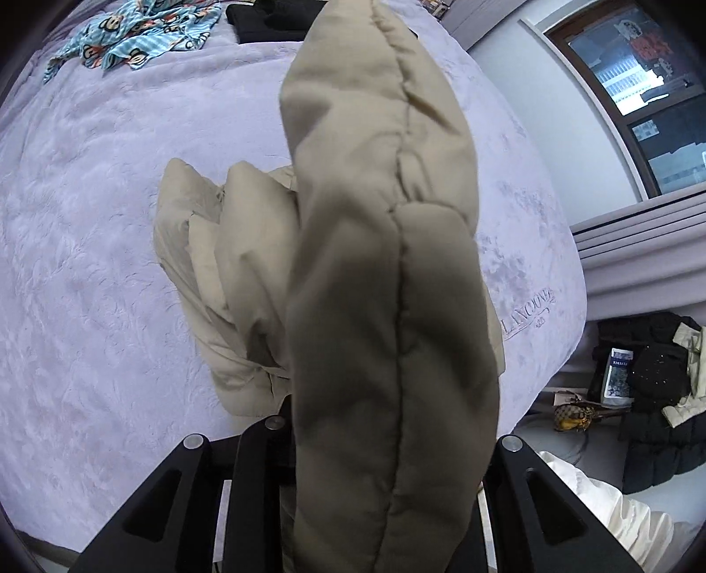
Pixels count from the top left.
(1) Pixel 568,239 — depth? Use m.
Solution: 0.657m
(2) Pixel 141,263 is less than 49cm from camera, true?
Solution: yes
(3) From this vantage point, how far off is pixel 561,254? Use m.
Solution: 0.611m
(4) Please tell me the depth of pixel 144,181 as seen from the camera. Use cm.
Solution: 25.3cm
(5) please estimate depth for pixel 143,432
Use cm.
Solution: 21.1cm
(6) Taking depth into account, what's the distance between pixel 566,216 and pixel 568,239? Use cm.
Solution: 26.4cm
